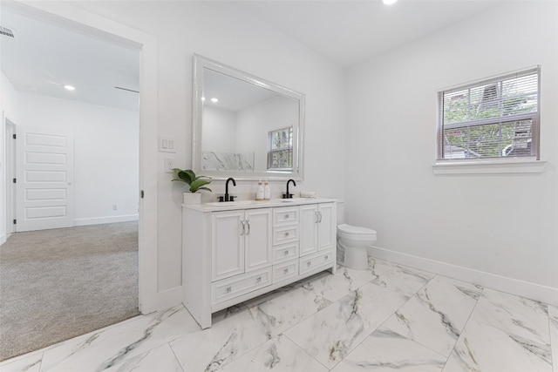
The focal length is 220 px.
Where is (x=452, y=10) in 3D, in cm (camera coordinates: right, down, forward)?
(174, -176, 220)

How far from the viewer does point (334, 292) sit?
80.3 inches

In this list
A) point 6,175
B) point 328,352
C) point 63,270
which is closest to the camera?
point 328,352

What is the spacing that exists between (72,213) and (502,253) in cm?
700

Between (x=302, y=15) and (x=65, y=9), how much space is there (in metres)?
1.96

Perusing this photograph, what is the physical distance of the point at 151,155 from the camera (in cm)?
168

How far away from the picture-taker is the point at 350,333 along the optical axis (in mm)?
1474

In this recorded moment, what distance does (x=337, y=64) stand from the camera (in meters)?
3.24

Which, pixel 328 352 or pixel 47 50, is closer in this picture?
pixel 328 352

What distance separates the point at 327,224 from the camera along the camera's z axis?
2383 mm

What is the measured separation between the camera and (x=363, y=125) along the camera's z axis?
3.16 meters

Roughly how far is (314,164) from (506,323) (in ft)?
7.23

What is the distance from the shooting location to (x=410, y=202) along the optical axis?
2727mm

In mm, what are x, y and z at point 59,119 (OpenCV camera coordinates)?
(-4519, -1365, 4531)

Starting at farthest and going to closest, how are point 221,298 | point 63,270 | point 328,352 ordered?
point 63,270 → point 221,298 → point 328,352

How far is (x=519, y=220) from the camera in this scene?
6.74 feet

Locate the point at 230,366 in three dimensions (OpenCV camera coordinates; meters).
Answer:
(-0.26, 0.98, 1.19)

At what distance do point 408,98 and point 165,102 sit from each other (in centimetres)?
273

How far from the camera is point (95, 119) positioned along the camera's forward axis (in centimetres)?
491

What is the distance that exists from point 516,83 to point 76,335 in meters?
4.13

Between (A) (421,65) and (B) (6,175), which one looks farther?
(B) (6,175)

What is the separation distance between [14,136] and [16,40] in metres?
2.38

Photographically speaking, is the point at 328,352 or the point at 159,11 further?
the point at 159,11
